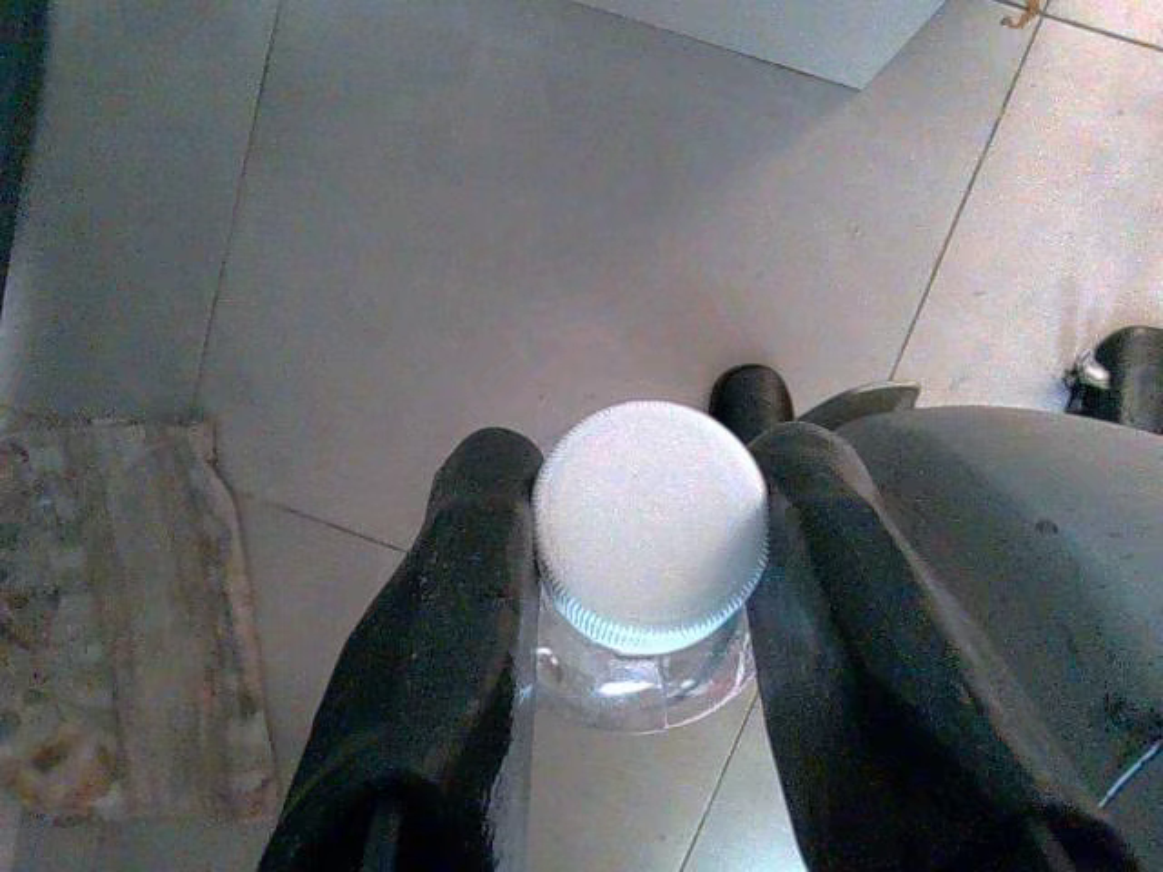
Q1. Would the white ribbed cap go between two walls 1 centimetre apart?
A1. no

